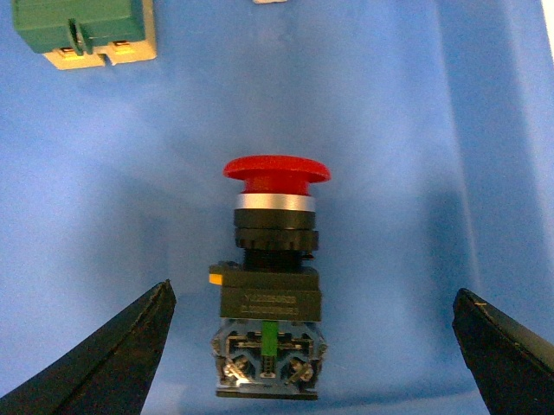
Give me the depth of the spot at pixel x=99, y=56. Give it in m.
0.144 meters
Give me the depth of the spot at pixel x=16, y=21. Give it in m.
0.122 meters
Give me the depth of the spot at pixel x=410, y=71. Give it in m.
0.155 meters
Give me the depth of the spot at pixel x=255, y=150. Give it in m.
0.149 meters
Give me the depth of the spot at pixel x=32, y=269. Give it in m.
0.142 meters
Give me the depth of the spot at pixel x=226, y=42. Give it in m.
0.155 meters
